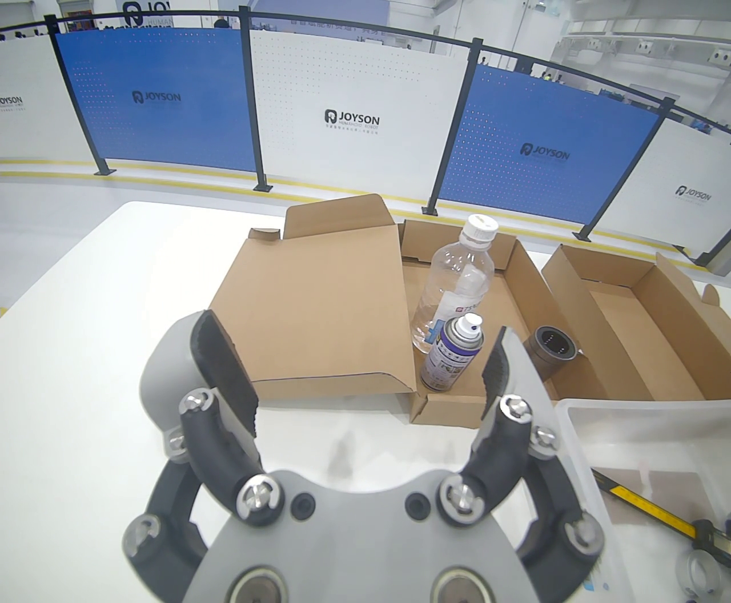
the spray can at (452,355) depth: 28 centimetres.
the black cylinder at (550,346) / the spray can at (452,355) distance: 15 centimetres.
nearest pick (the point at (233,56), the black cylinder at (550,346)): The black cylinder at (550,346).
distance the point at (537,204) to the point at (104,405): 288 centimetres.
